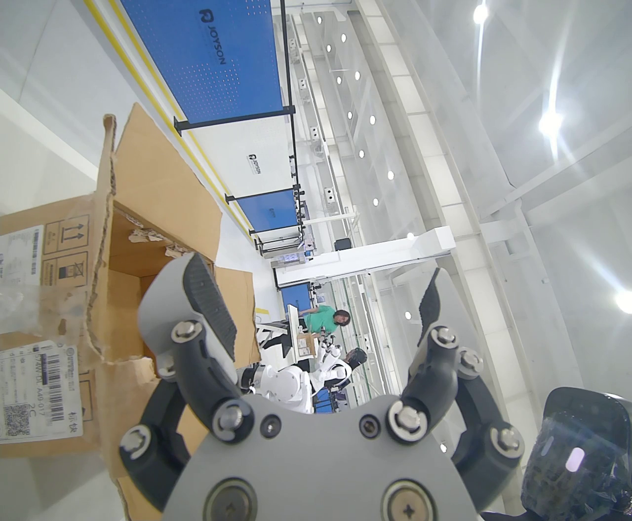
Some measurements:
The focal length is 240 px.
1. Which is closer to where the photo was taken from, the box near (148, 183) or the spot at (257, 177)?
box near (148, 183)
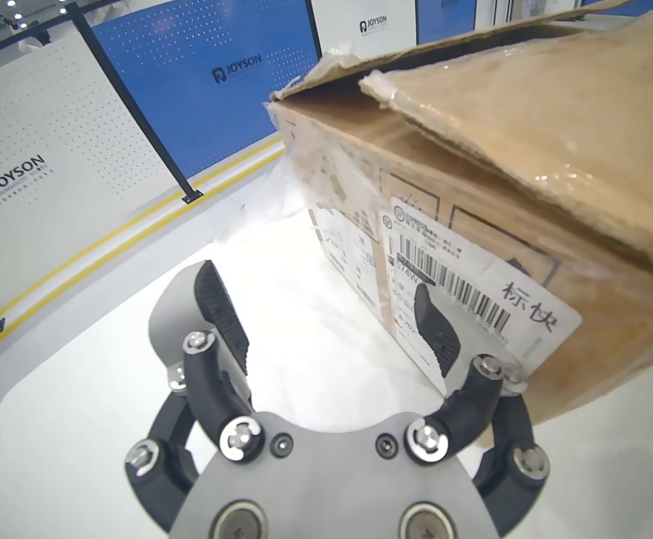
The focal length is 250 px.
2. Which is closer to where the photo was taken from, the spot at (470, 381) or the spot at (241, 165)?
spot at (470, 381)
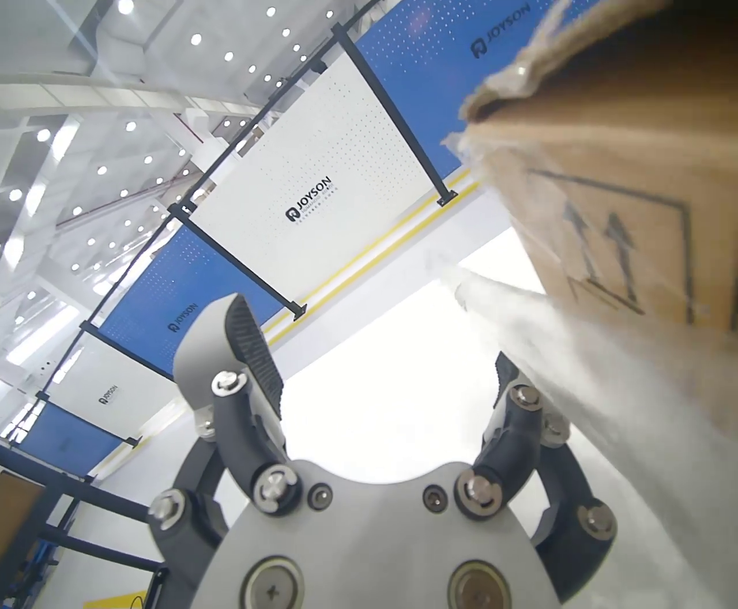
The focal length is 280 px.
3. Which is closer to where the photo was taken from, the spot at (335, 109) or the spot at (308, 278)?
spot at (335, 109)
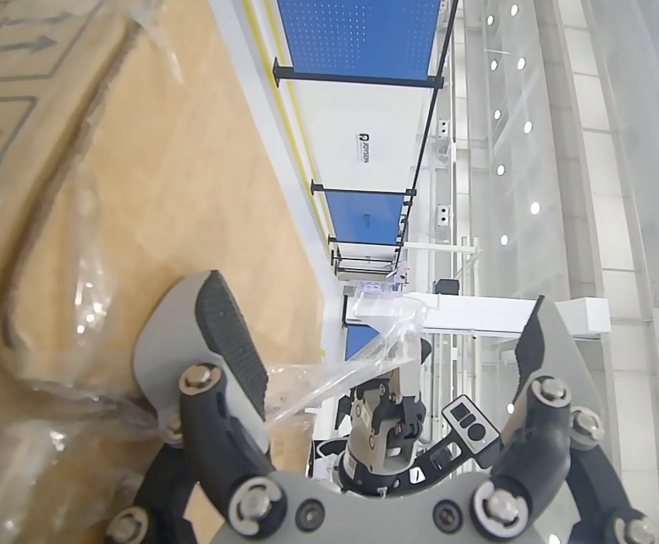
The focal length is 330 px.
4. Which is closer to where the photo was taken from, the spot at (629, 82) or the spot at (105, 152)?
spot at (105, 152)
